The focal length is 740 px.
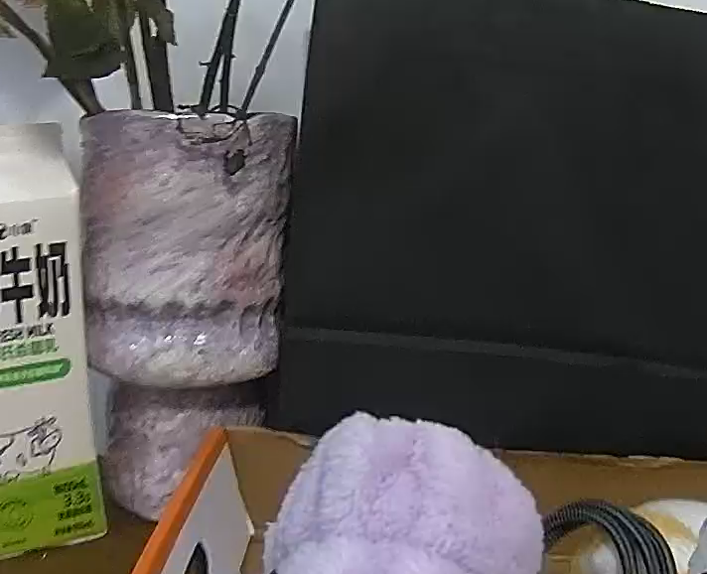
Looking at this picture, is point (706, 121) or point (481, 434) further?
point (481, 434)

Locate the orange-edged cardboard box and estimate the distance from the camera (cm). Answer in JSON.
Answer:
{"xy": [182, 528], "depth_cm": 29.9}

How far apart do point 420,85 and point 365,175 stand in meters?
0.06

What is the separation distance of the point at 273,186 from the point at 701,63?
23.8cm

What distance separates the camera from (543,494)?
1.284ft

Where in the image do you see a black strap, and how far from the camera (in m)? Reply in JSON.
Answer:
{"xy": [638, 548], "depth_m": 0.243}

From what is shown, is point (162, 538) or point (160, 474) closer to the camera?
point (162, 538)

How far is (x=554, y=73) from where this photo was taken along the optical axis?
14.47 inches

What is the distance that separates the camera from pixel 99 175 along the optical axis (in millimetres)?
374

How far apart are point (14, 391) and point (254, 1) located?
287 mm

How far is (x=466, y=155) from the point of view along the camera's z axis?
0.38m

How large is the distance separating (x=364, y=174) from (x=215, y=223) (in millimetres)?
80

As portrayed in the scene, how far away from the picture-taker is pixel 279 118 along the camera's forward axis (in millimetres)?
387

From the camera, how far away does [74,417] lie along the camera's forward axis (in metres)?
0.38

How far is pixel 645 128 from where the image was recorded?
1.194ft

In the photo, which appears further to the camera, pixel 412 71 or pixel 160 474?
pixel 160 474

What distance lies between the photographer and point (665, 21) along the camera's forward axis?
1.160 ft

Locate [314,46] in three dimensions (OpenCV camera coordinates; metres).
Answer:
(-0.021, -0.126, 0.372)

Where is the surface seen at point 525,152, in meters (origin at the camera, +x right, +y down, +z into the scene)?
(0.088, -0.072, 0.376)
